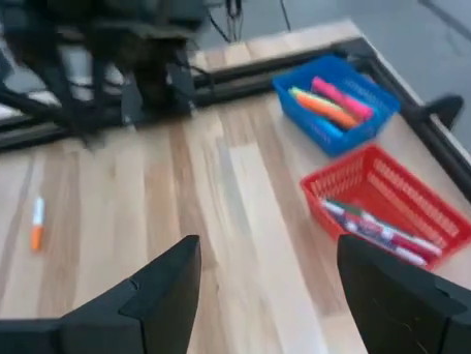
Which is nearer the gripper, the blue basket near (x=336, y=101) or the red basket near (x=387, y=211)?
Answer:
red basket
